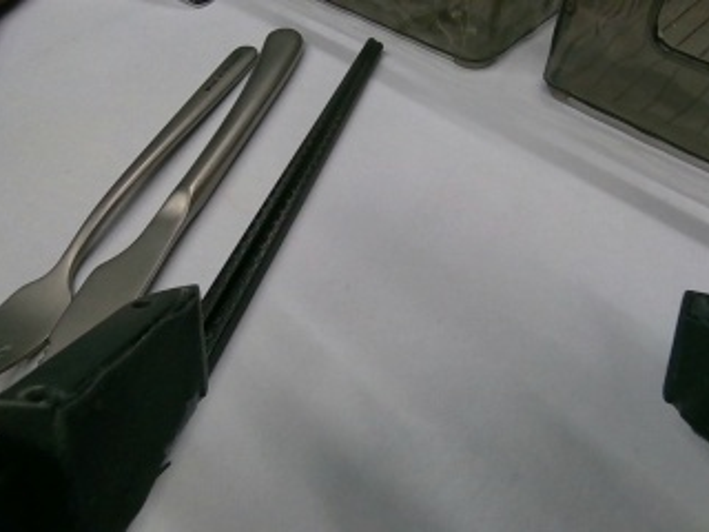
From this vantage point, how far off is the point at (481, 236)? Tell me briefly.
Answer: It's about 14.8 cm away.
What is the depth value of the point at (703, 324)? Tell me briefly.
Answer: The point at (703, 324) sits about 7.3 cm away.
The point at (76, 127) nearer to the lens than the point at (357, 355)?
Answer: nope
